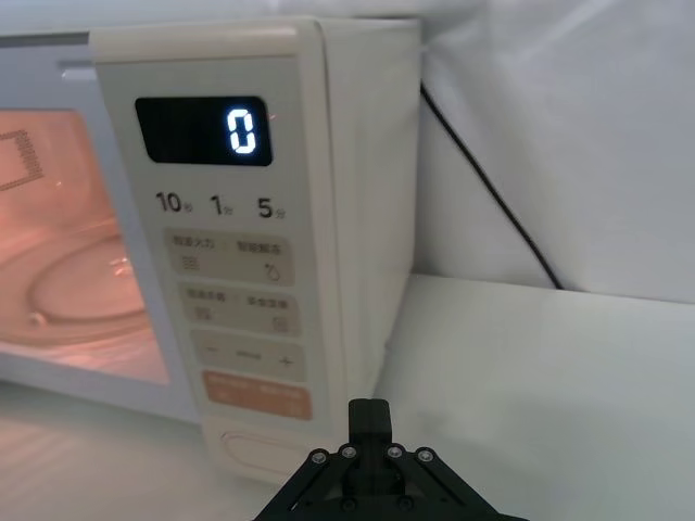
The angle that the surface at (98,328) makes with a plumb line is 86 degrees.
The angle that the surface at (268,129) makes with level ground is 89 degrees.
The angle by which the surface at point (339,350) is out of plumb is 1 degree.
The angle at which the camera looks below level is 28 degrees.
